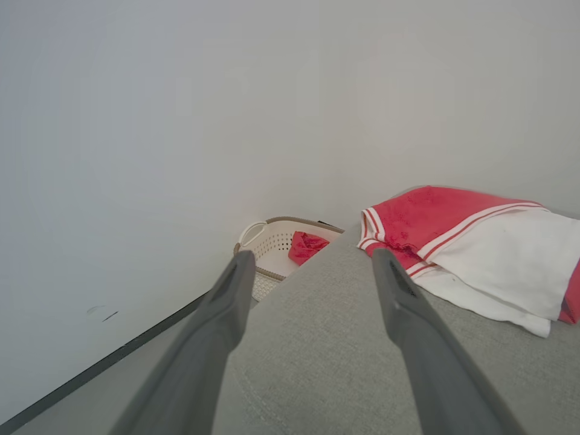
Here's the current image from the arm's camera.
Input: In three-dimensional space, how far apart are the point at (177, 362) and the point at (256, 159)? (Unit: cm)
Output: 81.8 cm
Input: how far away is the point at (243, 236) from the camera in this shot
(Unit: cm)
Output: 92.9 cm
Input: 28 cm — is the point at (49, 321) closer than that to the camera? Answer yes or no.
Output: no
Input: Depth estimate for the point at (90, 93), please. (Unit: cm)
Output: 56.6 cm
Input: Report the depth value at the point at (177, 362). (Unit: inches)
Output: 2.6 in
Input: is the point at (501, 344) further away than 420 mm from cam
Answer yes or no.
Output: no
